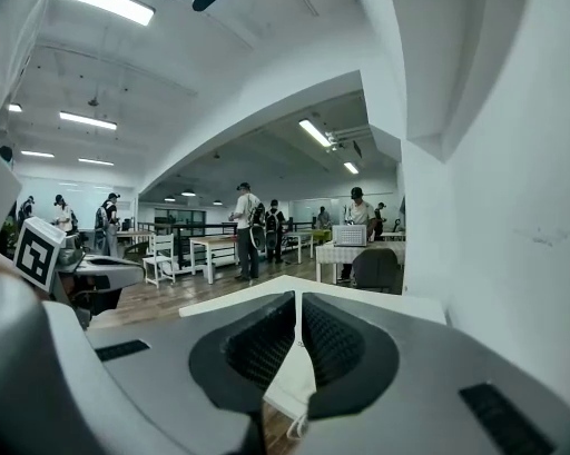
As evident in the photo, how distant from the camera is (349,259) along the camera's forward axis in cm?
189.9

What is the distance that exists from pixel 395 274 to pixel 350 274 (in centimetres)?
156.0

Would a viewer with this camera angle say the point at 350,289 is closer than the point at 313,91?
Yes

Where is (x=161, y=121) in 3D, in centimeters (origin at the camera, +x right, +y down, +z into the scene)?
(-311.3, -251.5, 316.0)

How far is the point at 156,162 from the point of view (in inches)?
148.35

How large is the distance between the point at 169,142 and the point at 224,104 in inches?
89.13

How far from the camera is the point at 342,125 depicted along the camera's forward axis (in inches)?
125.34

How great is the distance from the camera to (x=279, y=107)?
4.471 ft

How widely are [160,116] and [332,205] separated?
17.403ft

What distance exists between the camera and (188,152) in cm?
242.8

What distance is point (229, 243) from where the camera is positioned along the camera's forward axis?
126.08 inches

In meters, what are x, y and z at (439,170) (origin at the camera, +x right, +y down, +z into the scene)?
(0.683, -0.238, 0.539)

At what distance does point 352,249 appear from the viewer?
1882 mm

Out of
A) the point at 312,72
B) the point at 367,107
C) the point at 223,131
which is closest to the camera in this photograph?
the point at 367,107

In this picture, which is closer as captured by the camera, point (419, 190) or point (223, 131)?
point (419, 190)

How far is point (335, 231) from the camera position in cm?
207.7

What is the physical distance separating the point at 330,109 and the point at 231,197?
4.008 meters

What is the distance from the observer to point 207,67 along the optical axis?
5.893 feet

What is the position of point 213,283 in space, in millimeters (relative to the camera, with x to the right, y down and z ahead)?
(-1317, 1033, 2930)

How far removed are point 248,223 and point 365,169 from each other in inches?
161.46

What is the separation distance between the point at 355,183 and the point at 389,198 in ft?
3.810

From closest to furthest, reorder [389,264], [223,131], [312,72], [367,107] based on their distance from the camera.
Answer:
[367,107], [312,72], [389,264], [223,131]

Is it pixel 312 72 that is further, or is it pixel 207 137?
pixel 207 137
